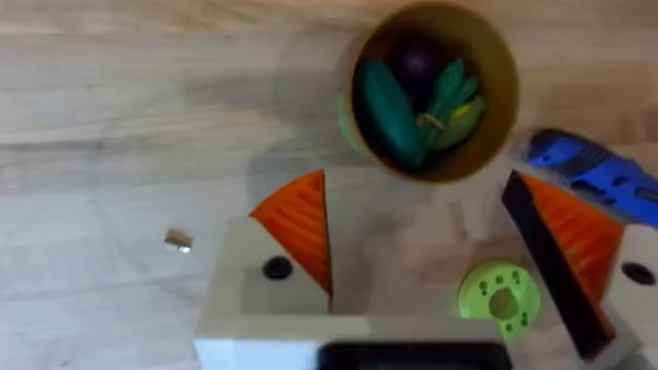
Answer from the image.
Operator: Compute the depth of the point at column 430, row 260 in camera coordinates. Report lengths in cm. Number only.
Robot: 39.9
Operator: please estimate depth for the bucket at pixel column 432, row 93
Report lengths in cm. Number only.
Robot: 33.6
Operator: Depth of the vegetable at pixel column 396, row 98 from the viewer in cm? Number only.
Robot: 31.3
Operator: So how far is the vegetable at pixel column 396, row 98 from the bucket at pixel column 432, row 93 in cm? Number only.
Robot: 4.4
